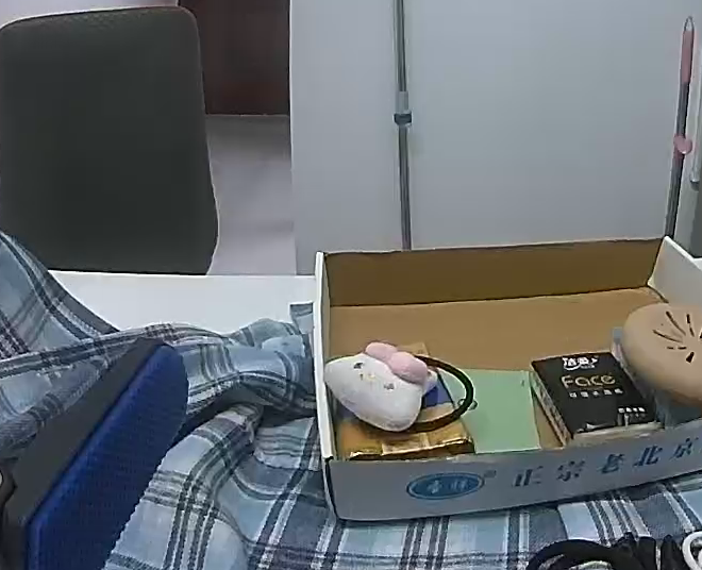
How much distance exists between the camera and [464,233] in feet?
4.886

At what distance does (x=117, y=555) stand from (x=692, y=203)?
4.921 ft

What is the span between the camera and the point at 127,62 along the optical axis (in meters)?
0.922

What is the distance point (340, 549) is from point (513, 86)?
1.245 metres

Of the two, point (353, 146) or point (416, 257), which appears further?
point (353, 146)

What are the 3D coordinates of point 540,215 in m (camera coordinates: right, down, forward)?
(0.435, -0.155, 1.455)

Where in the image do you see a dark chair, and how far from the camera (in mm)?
(105, 138), 976 mm

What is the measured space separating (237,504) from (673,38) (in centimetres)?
137.4

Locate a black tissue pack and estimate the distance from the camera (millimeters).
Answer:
(589, 396), 306 millimeters

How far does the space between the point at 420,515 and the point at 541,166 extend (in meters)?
1.254

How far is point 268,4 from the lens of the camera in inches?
144.99

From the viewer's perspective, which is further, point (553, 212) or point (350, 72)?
point (553, 212)

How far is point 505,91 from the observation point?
1.335 m

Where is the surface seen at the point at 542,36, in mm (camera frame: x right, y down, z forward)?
(404, -523, 1273)

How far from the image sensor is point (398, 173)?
143.9 cm

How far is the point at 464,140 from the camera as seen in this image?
4.569ft

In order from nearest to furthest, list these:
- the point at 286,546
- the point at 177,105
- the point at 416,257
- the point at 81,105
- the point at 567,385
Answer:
the point at 286,546 < the point at 567,385 < the point at 416,257 < the point at 81,105 < the point at 177,105

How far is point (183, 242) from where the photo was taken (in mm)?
1173

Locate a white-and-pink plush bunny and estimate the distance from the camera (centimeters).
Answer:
(379,385), 27.5 centimeters

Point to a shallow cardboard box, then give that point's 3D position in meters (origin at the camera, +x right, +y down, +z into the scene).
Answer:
(547, 473), at (0.079, 0.082, 0.261)

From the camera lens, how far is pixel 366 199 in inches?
58.05
